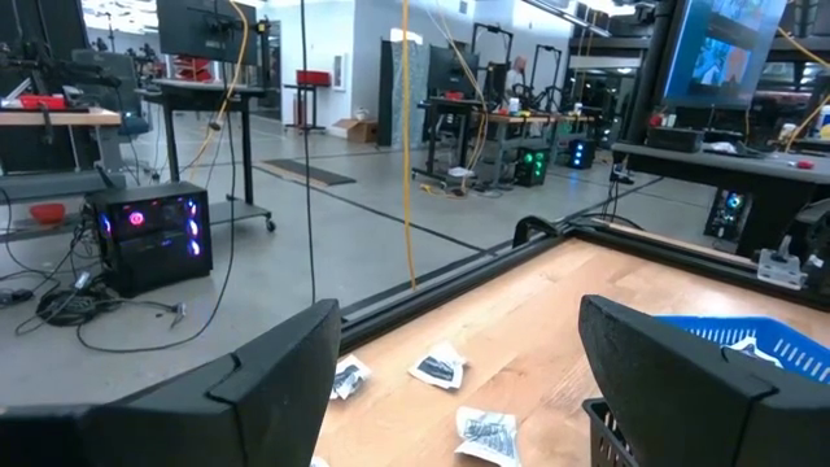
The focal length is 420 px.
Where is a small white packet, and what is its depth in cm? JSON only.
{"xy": [485, 428], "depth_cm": 31.0}
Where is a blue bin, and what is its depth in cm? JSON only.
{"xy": [802, 356], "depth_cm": 37.4}
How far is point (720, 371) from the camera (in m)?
0.064
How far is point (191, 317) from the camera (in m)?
1.625
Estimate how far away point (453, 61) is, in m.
3.701
